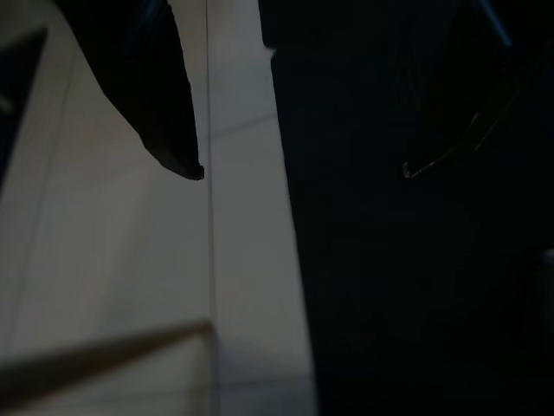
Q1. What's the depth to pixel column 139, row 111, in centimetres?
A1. about 7.8 cm

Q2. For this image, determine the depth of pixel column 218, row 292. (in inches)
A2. about 23.6 in

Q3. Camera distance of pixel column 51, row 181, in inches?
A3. about 34.7 in

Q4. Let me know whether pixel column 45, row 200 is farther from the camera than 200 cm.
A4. nope

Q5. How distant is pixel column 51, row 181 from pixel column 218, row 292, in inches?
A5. about 23.6 in

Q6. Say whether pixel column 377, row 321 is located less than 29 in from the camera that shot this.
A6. yep

